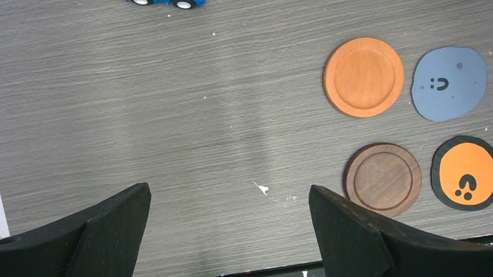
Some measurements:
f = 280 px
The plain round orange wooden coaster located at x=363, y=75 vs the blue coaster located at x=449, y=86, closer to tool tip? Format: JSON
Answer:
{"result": "plain round orange wooden coaster"}
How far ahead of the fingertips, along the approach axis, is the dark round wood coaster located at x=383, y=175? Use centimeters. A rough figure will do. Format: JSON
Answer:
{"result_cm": 11}
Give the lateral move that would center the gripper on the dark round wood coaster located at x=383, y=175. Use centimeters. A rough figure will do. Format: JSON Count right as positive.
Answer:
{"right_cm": 18}
